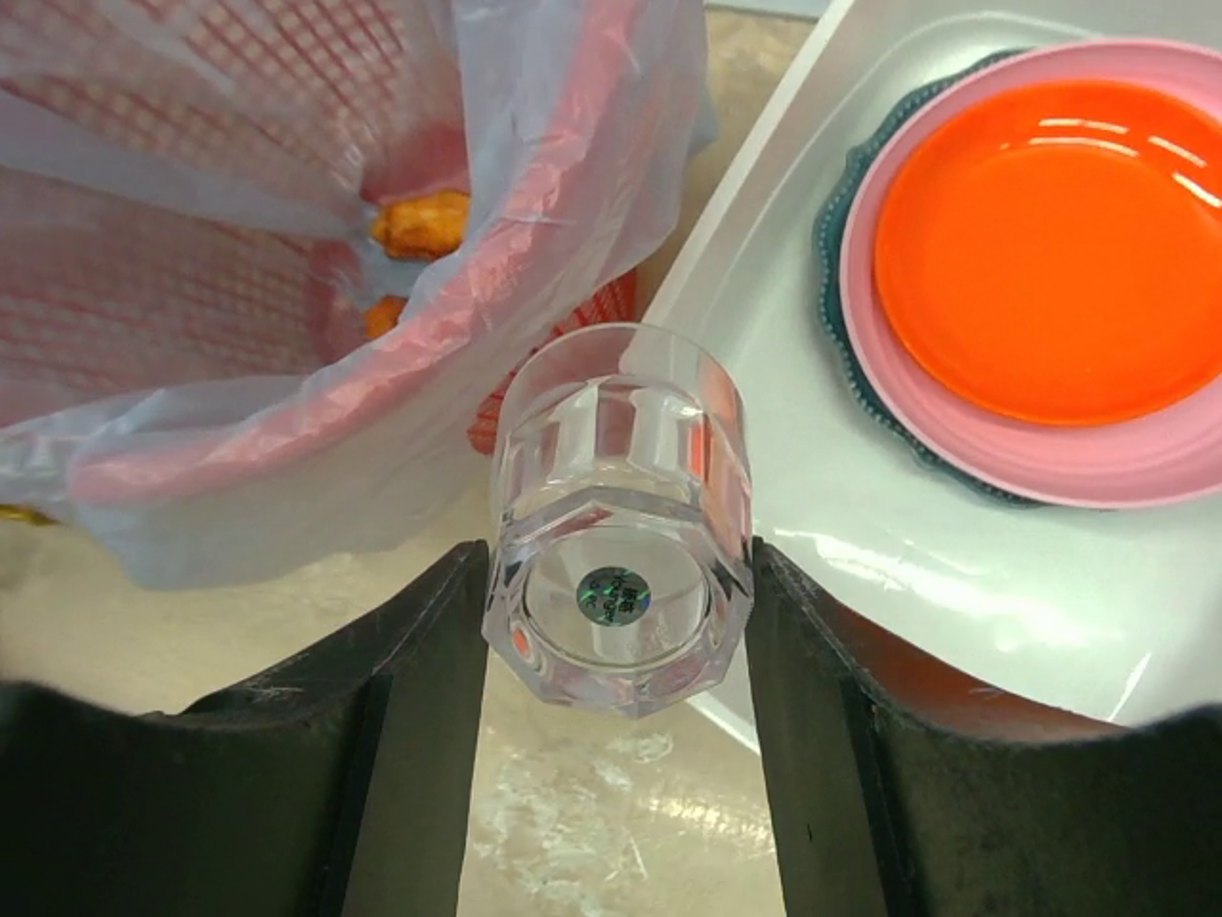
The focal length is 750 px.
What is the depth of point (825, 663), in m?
0.09
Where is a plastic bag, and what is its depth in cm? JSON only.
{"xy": [201, 411], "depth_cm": 18.7}
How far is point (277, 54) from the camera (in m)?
0.31
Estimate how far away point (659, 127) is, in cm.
19.3
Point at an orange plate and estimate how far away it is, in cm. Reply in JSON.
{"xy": [1051, 237], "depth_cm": 31.4}
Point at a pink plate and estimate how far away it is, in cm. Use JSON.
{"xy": [1156, 459], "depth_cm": 29.3}
